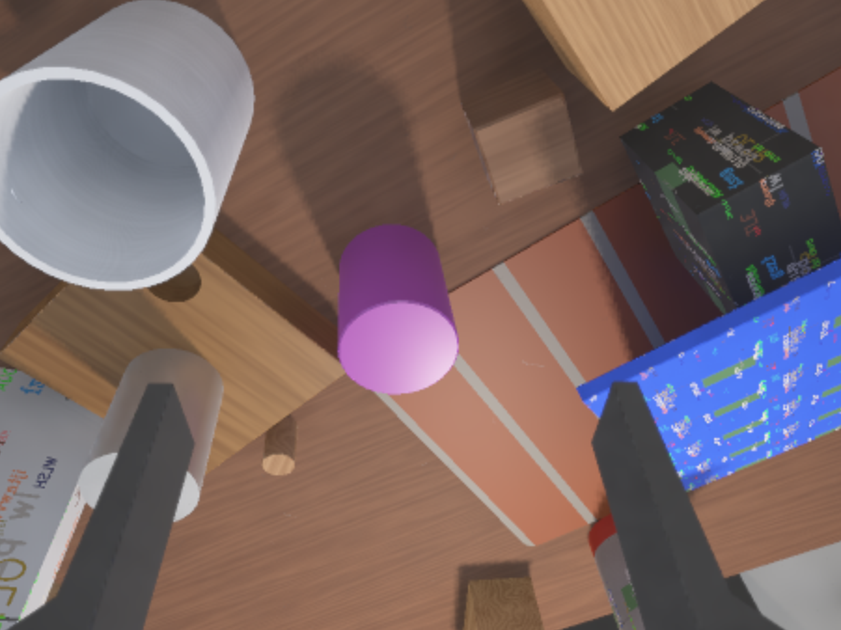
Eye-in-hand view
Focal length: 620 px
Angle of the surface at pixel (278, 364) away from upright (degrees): 90
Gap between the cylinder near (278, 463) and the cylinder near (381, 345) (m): 0.093
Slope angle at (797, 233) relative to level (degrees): 0
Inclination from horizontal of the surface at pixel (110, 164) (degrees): 90
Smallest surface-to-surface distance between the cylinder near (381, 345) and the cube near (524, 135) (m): 0.042
